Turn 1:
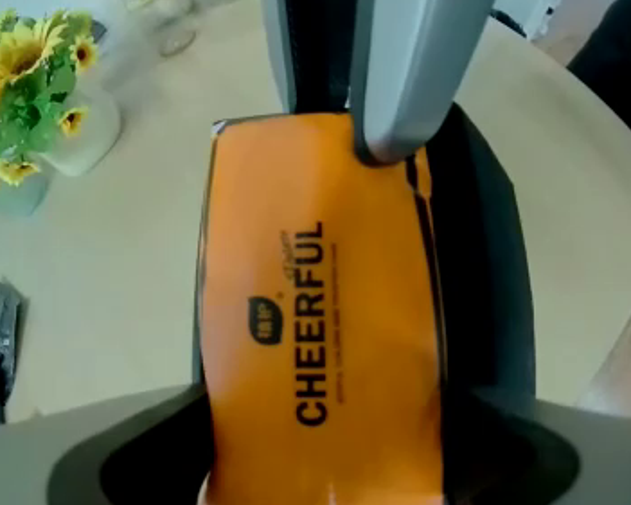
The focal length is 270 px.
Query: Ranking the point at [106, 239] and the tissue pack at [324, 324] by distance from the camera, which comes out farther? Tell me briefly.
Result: The point at [106, 239] lies farther out.
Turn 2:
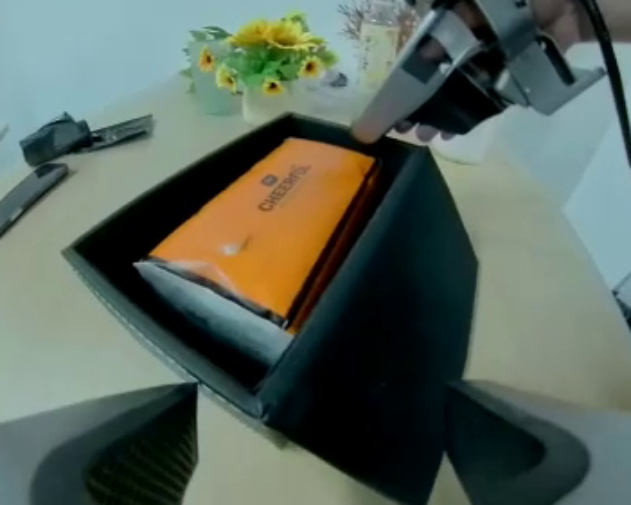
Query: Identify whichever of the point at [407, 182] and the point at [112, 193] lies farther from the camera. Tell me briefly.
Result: I'd go with the point at [112, 193].
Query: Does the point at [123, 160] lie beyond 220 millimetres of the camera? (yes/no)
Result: Yes.
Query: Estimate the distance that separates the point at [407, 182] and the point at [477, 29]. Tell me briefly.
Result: The distance is about 106 millimetres.
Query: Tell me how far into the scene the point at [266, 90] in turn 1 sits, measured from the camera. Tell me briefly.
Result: It's roughly 258 millimetres from the lens.
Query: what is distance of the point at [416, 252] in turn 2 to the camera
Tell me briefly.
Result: About 144 millimetres from the camera.
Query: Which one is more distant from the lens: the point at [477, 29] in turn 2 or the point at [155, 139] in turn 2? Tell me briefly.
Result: The point at [155, 139] in turn 2, it's more distant.
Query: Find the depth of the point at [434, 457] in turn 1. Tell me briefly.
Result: About 69 millimetres.
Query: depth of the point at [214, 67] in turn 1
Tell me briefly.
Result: Its depth is about 281 millimetres.
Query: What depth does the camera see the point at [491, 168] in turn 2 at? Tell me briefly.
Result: The point at [491, 168] in turn 2 sits about 393 millimetres away.
